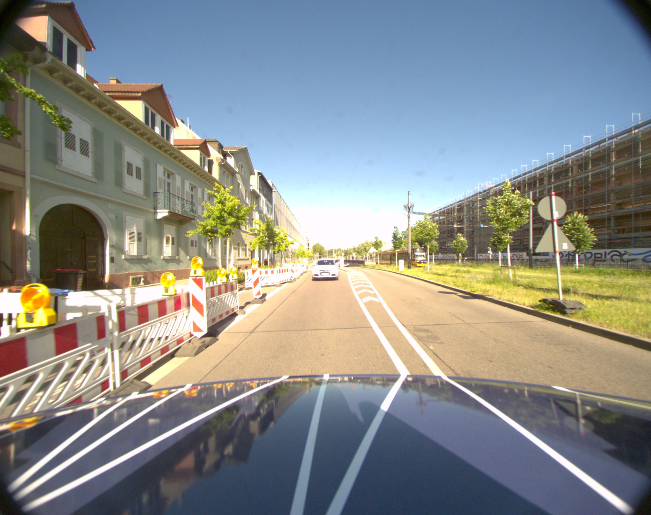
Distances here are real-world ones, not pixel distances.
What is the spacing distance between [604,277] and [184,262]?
3079 centimetres

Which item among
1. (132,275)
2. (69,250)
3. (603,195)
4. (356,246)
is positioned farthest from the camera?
(356,246)

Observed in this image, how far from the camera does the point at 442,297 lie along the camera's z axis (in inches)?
354

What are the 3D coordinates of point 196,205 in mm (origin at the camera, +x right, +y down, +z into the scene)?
(-10201, -4298, 17896)

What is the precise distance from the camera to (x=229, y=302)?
637cm

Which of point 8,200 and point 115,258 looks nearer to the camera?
point 8,200

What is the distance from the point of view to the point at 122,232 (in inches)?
444

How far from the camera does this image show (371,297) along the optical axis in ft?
31.8

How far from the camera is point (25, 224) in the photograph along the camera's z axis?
7.49m

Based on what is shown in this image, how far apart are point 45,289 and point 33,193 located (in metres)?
3.34

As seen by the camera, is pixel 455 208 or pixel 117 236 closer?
pixel 117 236

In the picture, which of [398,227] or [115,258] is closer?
[115,258]

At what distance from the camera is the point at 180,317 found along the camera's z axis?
407 cm

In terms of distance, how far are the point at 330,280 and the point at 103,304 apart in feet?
45.8

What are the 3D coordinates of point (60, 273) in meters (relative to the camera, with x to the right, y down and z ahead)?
(-9.56, 0.50, 8.22)

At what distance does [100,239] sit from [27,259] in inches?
117

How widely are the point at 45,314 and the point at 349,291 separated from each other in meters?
9.47

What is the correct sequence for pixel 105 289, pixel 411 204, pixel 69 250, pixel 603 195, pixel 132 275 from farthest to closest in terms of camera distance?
1. pixel 603 195
2. pixel 411 204
3. pixel 132 275
4. pixel 105 289
5. pixel 69 250

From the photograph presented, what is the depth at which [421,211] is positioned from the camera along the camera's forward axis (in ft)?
91.9

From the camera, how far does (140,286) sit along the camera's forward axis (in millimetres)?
12239

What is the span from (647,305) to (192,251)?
22441 mm

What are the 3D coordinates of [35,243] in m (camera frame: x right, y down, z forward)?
(-9.94, -0.58, 7.79)

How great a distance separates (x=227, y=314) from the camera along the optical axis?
617 cm
